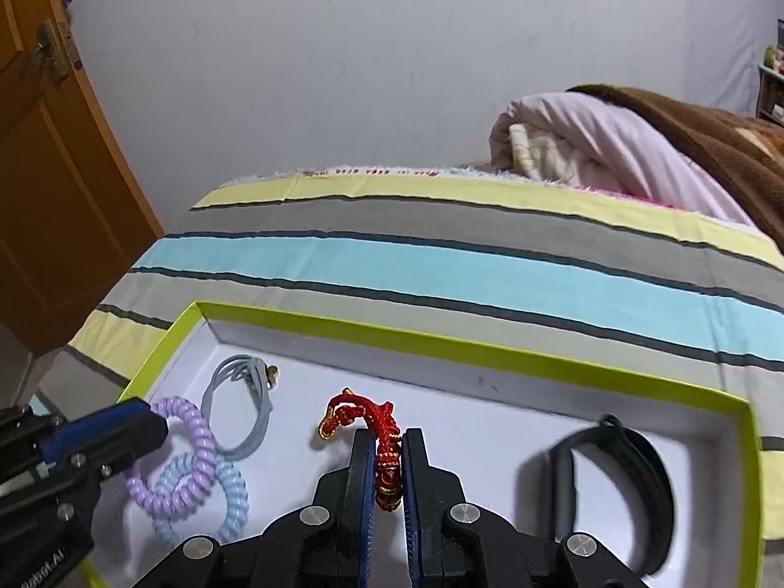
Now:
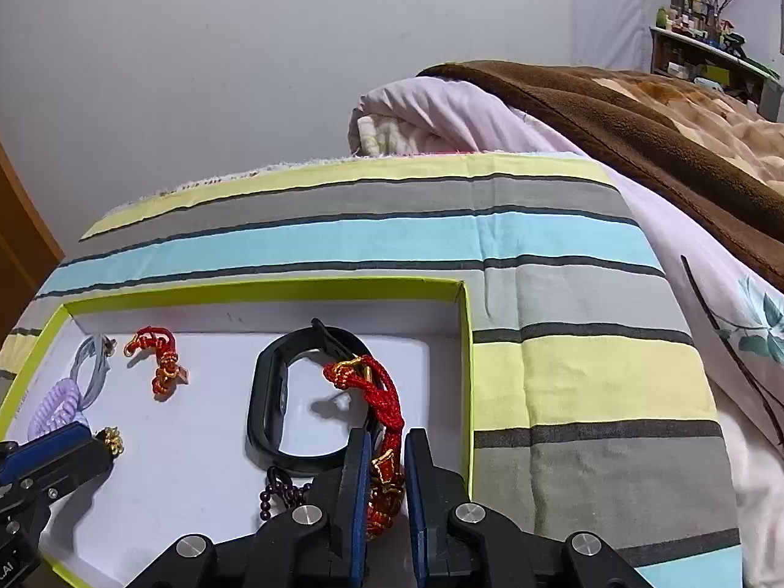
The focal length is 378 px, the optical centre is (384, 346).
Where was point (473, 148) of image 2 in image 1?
[648, 193]
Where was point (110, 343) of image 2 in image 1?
[268, 371]
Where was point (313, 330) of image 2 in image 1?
[609, 429]
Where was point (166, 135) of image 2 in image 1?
[276, 108]
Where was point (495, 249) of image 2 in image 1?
[724, 340]
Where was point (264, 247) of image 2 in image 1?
[481, 279]
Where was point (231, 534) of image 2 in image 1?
out of view
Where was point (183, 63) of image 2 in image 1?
[300, 36]
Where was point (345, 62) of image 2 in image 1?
[471, 59]
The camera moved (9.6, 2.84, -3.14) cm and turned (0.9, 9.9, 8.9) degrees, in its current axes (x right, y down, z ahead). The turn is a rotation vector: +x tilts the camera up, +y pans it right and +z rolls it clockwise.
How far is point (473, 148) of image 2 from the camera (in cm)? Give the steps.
In image 1: (648, 193)
Lens distortion: too large to triangulate
Depth by eye ≈ 40.3 cm
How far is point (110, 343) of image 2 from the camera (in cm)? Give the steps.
In image 1: (268, 371)
Lens distortion: too large to triangulate
Depth by eye ≈ 20.4 cm
